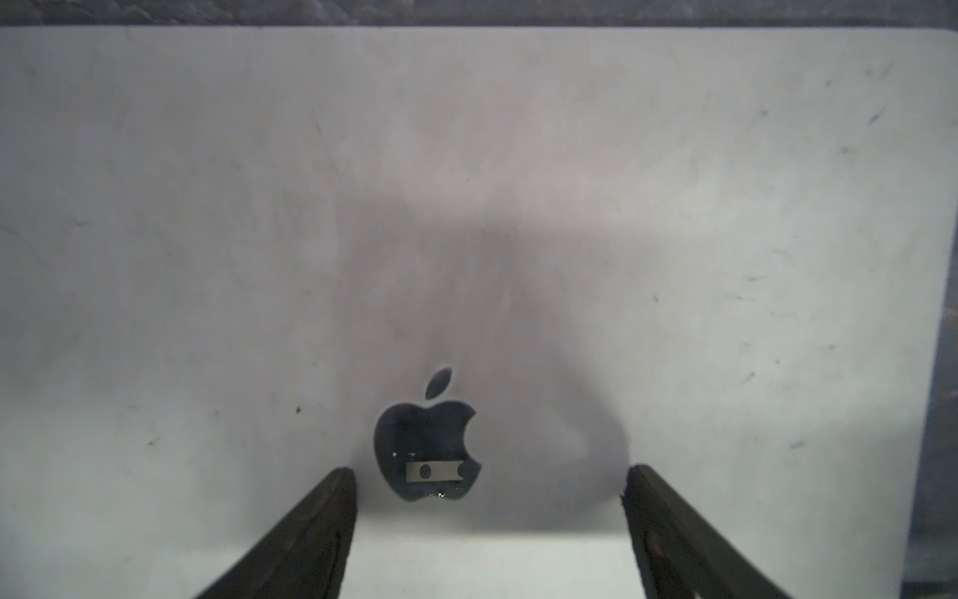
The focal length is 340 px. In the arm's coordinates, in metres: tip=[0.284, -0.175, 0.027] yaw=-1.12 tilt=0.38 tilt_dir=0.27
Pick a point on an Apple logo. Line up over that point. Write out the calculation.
Apple logo: at (427, 464)
Going straight down, the gripper lands at: (481, 476)
Gap right in the picture ≈ -0.016 m
Gap up in the picture ≈ 0.004 m
Picture right, in the arm's axes = (cos(yaw), sin(yaw)) = (cos(-1.12), sin(-1.12)) = (0.436, -0.900)
Picture up, in the arm's axes = (-sin(yaw), cos(yaw)) = (0.900, 0.436)
Move = gap right · picture right + gap up · picture up = -0.016 · (0.436, -0.900) + 0.004 · (0.900, 0.436) = (-0.003, 0.016) m
New position = tip + move = (0.284, -0.175) + (-0.003, 0.016) = (0.281, -0.159) m
Length of the move = √((-0.003)² + 0.016²) = 0.016 m
Lined up already (within 0.02 m)? 0.016 < 0.02, so yes
